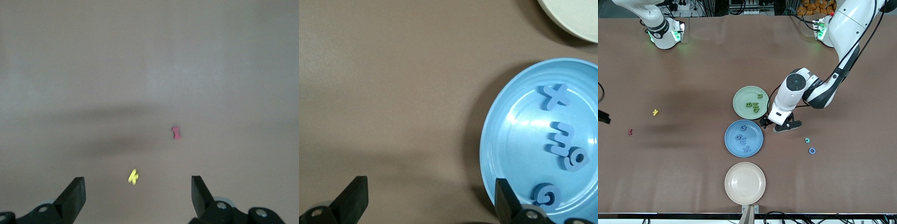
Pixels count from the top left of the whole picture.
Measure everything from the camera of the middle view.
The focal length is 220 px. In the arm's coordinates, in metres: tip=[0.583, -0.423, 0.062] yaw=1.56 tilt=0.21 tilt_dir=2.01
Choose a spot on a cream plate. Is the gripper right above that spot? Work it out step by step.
Cream plate: at (583, 3)
Spot straight below the gripper: (424, 165)
Offset right in the picture ≈ 0.196 m
Offset up in the picture ≈ 0.183 m
Picture right, in the arm's axes = (cos(yaw), sin(yaw)) = (cos(1.56), sin(1.56)) = (0.011, 1.000)
Picture up, in the arm's axes = (-sin(yaw), cos(yaw)) = (-1.000, 0.011)
Move = offset right × picture right + offset up × picture up = 0.196 × (0.011, 1.000) + 0.183 × (-1.000, 0.011) = (-0.181, 0.198) m
Target = tip + move = (0.583, -0.423) + (-0.181, 0.198) = (0.402, -0.225) m
Length of the move = √((-0.181)² + 0.198²) = 0.268 m
Lined up (within 0.02 m)? 0.268 ≥ 0.02, so no
